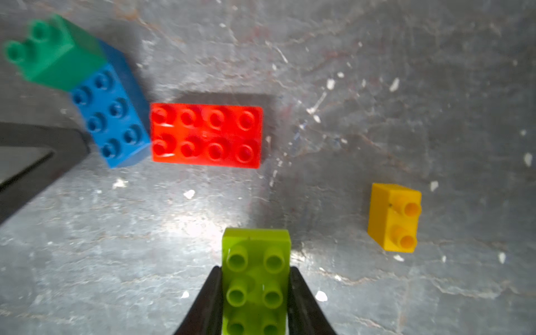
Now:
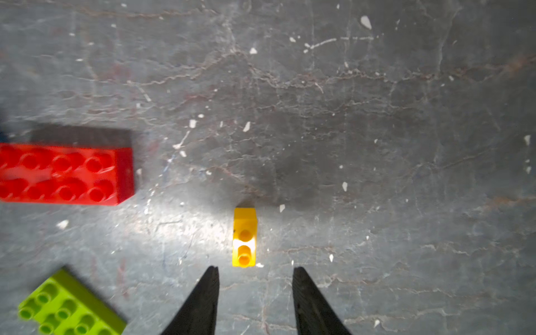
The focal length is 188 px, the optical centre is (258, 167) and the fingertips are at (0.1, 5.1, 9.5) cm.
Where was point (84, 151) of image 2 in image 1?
[233, 108]
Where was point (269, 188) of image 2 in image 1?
[419, 160]
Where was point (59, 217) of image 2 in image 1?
[186, 186]
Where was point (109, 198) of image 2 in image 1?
[254, 160]
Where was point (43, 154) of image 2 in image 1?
[196, 112]
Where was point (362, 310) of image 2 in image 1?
out of view
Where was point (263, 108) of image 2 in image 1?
[417, 61]
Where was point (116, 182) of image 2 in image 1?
[259, 143]
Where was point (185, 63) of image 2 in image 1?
[328, 17]
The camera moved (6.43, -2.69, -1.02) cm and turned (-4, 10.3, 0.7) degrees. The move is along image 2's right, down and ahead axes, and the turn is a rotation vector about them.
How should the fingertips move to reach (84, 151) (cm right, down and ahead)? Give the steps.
In image 1: (233, 108)
Lens distortion: small
Corrected for the turn = (233, 108) rotated by (4, -10.3, -0.7) degrees = (195, 91)
Parallax in x = 195 - 84 = 111 px
Pixels from centre = 195 - 258 = -63 px
Depth = (focal length * move right - pixels from centre * move ahead) / parallax = (188 * 6.43 - (-63) * (-1.02)) / 111 = (1208.84 - 64.26) / 111 = 1144.58 / 111 = 10.3 cm
Right of the camera = (x - centre x) * depth / focal length = (84 - 258) * 10.3 / 188 = -9.5 cm
Down from the camera = (y - centre y) * depth / focal length = (151 - 167) * 10.3 / 188 = -0.9 cm
Offset = (right, down, depth) - fingertips = (-9.5, -0.9, 10.3) - (0.1, 5.1, 9.5) = (-9.6, -6.0, 0.8) cm
If I closed now, would that point be between the fingertips? no
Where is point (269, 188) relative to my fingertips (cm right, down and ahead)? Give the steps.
In image 1: (419, 160)
Lens distortion: small
Corrected for the turn = (419, 160) rotated by (4, -10.3, -0.7) degrees = (368, 147)
Parallax in x = 368 - 269 = 99 px
Pixels from centre = 368 - 258 = 110 px
Depth = (focal length * move right - pixels from centre * move ahead) / parallax = (188 * 6.43 - 110 * (-1.02)) / 99 = (1208.84 - (-112.2)) / 99 = 1321.04 / 99 = 13.3 cm
Right of the camera = (x - centre x) * depth / focal length = (269 - 258) * 13.3 / 188 = 0.8 cm
Down from the camera = (y - centre y) * depth / focal length = (188 - 167) * 13.3 / 188 = 1.5 cm
Offset = (right, down, depth) - fingertips = (0.8, 1.5, 13.3) - (0.1, 5.1, 9.5) = (0.7, -3.6, 3.8) cm
If I closed now, would that point be between the fingertips? no
